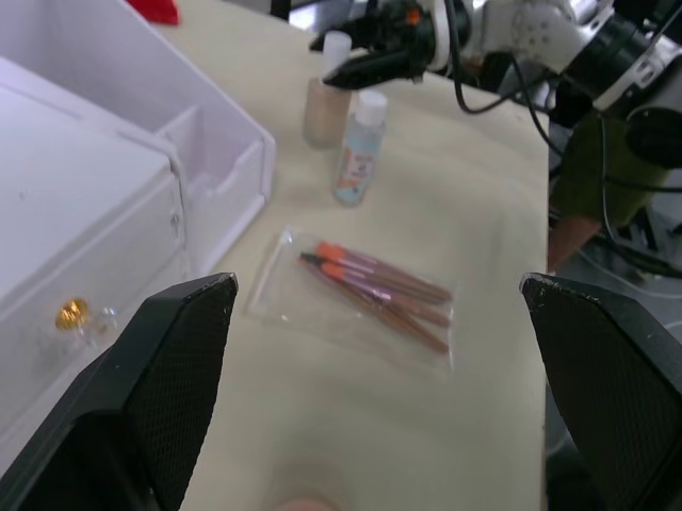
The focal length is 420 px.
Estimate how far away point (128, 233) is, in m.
0.190
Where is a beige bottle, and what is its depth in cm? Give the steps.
Pixel: (327, 103)
Endpoints: (322, 147), (337, 31)
Span in the image = sqrt((337 - 322)**2 + (147 - 31)**2) = 117 px
True span ~ 11.2 cm
Depth = focal length * true span / span in the image = 420 * 11.2 / 117 = 40.2 cm
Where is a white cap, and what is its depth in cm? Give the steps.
Pixel: (370, 112)
Endpoints: (367, 124), (375, 91)
Span in the image = sqrt((375 - 367)**2 + (124 - 91)**2) = 34 px
True span ~ 2.6 cm
Depth = focal length * true span / span in the image = 420 * 2.6 / 34 = 32.1 cm
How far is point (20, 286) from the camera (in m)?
0.148
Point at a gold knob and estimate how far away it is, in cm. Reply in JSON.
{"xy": [71, 316], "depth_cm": 17.4}
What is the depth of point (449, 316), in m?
0.324
